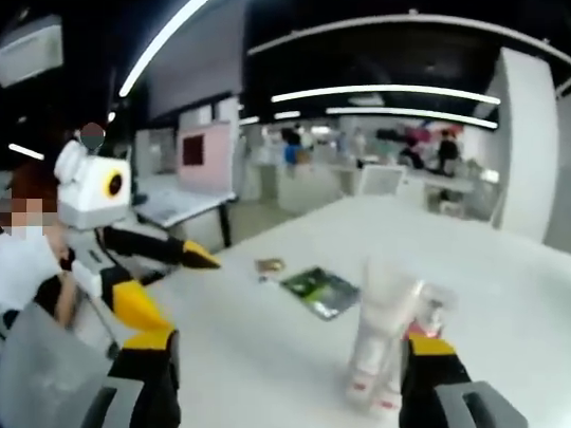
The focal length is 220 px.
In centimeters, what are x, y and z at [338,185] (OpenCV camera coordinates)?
(66.1, -35.9, 273.3)

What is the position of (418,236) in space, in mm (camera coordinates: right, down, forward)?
(461, 70, 683)

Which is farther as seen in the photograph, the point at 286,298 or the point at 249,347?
the point at 286,298

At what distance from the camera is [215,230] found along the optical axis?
1.954 meters

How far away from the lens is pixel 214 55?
0.513 meters

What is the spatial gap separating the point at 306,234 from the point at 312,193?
7.303 feet

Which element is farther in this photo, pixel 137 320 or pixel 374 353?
pixel 374 353

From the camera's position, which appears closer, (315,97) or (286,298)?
(286,298)

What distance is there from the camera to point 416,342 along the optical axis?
0.272ft

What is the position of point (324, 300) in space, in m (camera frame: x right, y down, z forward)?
(0.075, 0.166, 0.406)

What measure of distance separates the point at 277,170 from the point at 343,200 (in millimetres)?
2077

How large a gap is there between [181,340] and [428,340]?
36.3 centimetres

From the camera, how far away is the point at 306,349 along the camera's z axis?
295 mm

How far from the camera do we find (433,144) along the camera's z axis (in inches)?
132.90

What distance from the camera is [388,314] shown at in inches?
7.15

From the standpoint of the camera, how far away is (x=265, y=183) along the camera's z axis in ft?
11.969

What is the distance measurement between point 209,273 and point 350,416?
0.437 metres

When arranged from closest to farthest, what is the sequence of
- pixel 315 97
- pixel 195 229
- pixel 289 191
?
pixel 195 229 → pixel 289 191 → pixel 315 97

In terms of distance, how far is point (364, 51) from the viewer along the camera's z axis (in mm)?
2696

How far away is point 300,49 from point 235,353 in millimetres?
3893

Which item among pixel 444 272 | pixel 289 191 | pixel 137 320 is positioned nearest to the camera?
pixel 137 320

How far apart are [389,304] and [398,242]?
1.740 feet

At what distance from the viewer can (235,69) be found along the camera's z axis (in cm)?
47.5
